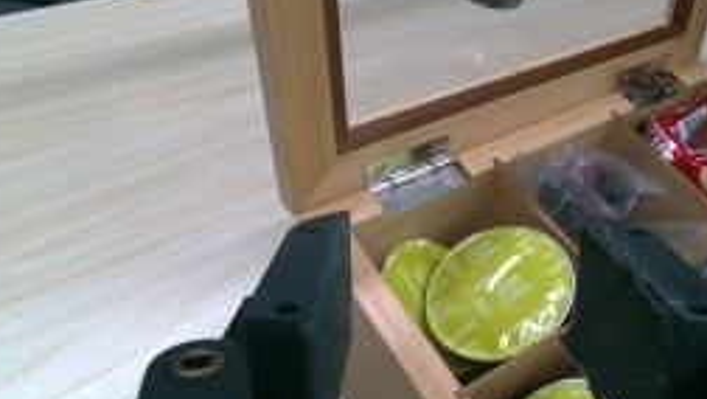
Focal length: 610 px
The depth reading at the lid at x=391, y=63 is 9 inches.
